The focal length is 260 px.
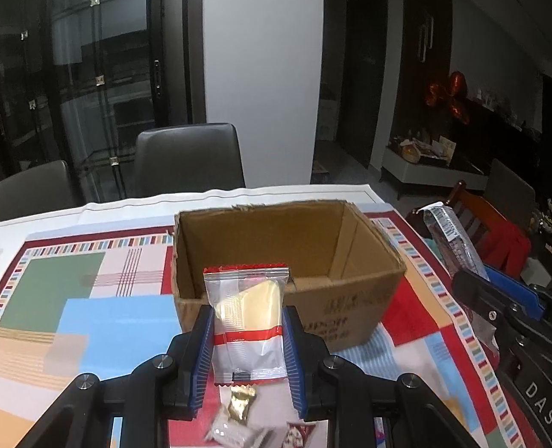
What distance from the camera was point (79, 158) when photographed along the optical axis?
1.274m

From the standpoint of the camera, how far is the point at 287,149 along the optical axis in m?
1.455

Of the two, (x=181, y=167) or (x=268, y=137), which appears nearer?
(x=181, y=167)

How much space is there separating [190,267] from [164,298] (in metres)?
0.083

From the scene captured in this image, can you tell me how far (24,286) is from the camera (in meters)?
0.341

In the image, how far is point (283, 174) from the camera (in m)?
1.540

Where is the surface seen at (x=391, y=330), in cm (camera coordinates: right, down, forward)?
(18.3, 15.9, 35.6)

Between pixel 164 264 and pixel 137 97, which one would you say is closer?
pixel 164 264

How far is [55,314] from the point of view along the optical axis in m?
0.311

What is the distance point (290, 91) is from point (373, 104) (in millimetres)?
1789

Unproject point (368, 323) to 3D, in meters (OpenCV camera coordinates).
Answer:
(0.115, 0.117, 0.289)

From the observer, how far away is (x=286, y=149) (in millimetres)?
1450

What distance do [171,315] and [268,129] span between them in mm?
1206

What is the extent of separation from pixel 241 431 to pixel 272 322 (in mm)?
195

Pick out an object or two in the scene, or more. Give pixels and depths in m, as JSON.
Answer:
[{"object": "patterned tablecloth", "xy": [49, 319], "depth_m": 0.299}, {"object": "open cardboard box", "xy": [314, 251], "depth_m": 0.398}]

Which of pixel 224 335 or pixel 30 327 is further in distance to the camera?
pixel 30 327

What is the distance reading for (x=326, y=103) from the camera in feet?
10.656

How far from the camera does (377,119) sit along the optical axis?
8.336 feet
